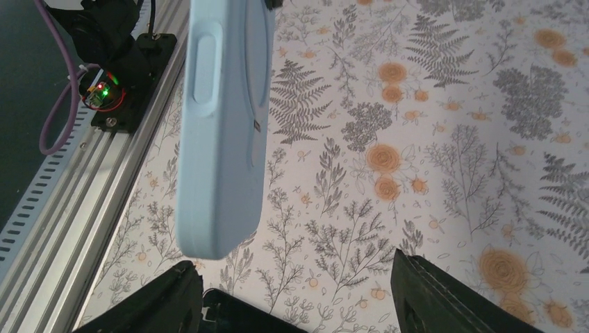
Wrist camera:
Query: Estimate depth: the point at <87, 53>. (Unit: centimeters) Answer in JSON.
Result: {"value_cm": 38.2}
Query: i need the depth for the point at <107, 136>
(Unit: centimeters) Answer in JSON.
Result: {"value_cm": 43.5}
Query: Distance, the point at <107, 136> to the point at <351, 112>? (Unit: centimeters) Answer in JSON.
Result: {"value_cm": 35.6}
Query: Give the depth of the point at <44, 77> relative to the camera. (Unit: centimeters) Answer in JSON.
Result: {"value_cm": 50.4}
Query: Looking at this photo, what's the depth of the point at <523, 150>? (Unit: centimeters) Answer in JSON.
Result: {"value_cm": 36.3}
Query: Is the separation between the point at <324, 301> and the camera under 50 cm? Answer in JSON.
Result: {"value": true}
